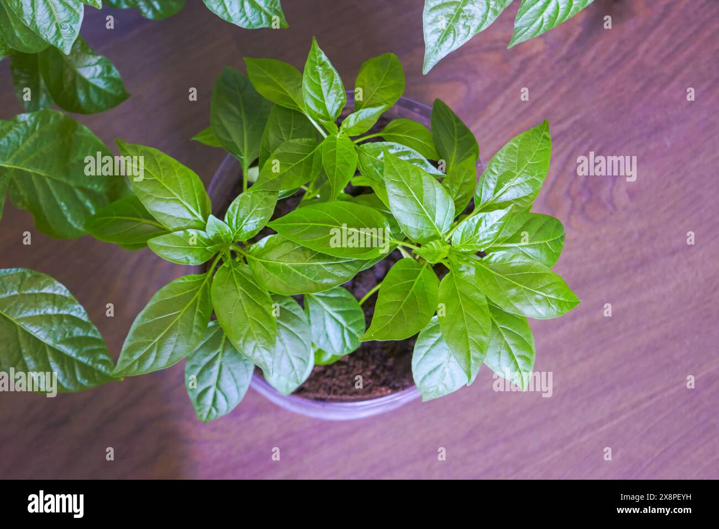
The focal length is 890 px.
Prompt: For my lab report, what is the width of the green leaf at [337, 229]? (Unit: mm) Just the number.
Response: 24

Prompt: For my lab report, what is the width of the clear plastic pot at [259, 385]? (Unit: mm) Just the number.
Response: 157

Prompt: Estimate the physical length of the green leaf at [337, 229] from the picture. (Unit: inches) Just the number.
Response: 2.1

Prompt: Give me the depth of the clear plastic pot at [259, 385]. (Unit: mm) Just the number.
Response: 523

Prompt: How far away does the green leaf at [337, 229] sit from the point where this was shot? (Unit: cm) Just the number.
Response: 39.7

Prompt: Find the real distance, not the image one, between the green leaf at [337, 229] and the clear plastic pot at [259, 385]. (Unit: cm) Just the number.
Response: 16.0

